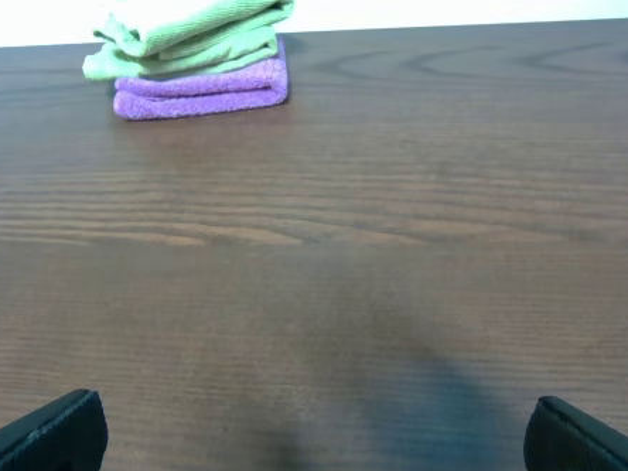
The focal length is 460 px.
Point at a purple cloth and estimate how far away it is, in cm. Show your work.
Pixel: (249, 88)
Edge pixels: (114, 110), (287, 71)
Span in the image = √((287 - 114)² + (110 - 71)²) = 177 px
Actual span ≈ 15.5 cm
Distance = focal length × actual span / span in the image = 460 × 15.5 / 177 = 40.3 cm
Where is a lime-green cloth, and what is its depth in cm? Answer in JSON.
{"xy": [177, 36], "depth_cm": 37.3}
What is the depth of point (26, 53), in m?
0.551
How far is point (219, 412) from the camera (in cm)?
21.2
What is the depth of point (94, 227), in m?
0.312
